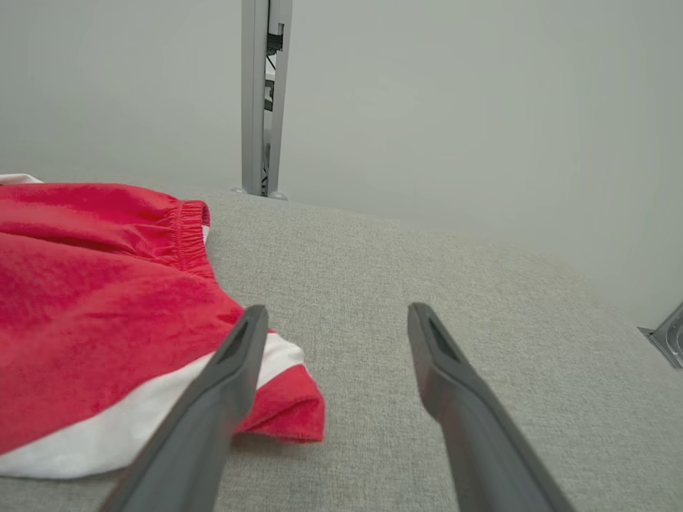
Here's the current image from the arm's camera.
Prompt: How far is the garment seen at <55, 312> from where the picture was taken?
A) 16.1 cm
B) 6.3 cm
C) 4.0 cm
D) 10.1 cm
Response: A

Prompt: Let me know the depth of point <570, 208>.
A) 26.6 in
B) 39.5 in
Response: A

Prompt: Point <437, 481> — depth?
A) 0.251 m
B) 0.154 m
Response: B

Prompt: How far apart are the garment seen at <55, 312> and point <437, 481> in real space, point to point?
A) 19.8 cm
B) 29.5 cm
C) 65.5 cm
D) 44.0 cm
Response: A

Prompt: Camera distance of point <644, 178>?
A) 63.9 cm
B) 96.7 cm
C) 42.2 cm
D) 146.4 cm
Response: A

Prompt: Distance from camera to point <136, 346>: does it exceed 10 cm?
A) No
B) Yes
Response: B

